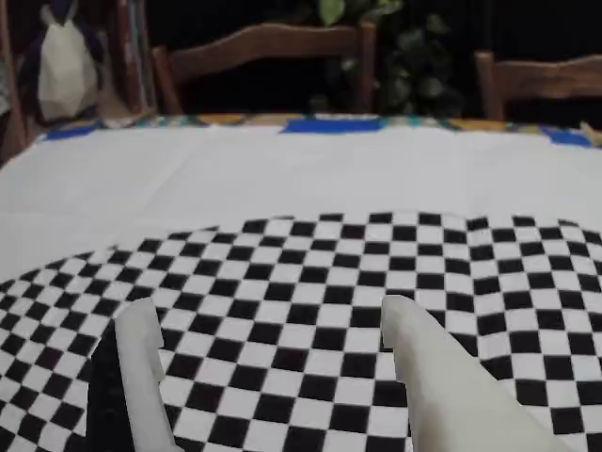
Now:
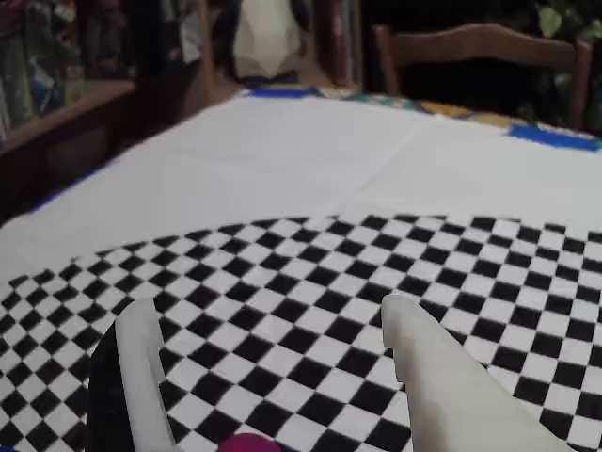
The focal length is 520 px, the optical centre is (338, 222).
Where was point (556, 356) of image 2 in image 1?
[340, 348]
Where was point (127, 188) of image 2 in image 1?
out of view
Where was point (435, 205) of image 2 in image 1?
[210, 218]
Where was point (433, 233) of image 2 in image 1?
[205, 245]
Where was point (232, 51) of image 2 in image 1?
[38, 95]
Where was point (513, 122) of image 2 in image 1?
[289, 118]
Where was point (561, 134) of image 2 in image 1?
[340, 120]
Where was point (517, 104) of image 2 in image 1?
[308, 97]
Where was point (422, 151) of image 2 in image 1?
[196, 165]
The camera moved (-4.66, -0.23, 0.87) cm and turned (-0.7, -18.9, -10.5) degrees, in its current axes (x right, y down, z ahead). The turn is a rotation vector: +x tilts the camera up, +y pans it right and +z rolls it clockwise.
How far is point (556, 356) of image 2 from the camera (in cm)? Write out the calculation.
Match in image 1: (340, 348)
Lens distortion: too large to triangulate
Depth by eye ≈ 27.5 cm
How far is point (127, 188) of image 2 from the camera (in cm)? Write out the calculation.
Match in image 1: out of view, so can't triangulate
Depth by eye ≈ 49.1 cm
